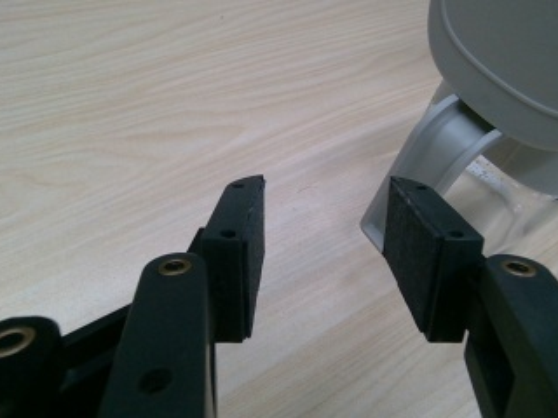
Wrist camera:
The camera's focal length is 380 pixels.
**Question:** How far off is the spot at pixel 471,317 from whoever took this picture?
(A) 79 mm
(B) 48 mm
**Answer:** (A)

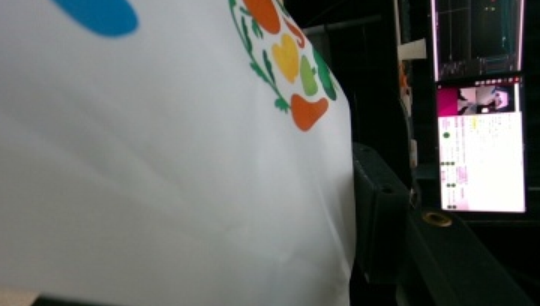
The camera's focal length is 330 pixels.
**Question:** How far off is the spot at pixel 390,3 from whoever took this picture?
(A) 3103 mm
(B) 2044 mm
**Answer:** (B)

